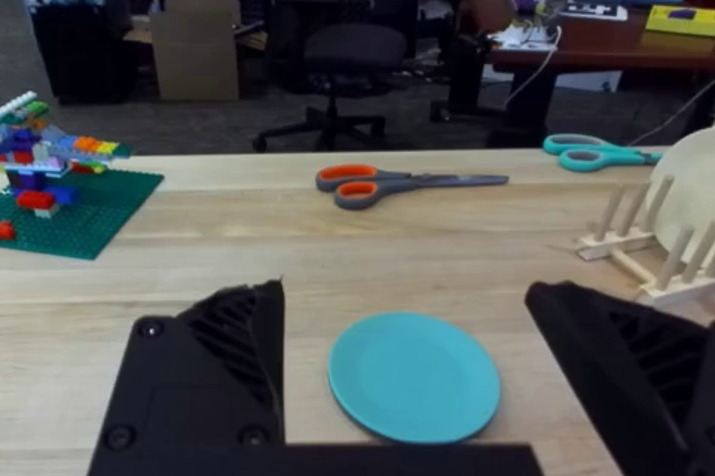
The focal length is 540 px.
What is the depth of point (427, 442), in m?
0.33
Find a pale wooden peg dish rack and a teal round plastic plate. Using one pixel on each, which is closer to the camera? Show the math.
Pale wooden peg dish rack: pixel (669, 286), depth ≈ 43.0 cm
Teal round plastic plate: pixel (412, 372), depth ≈ 37.2 cm
Compare the depths: 37.2 < 43.0
Closer: teal round plastic plate
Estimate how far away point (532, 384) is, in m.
0.37
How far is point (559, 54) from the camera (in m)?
1.32
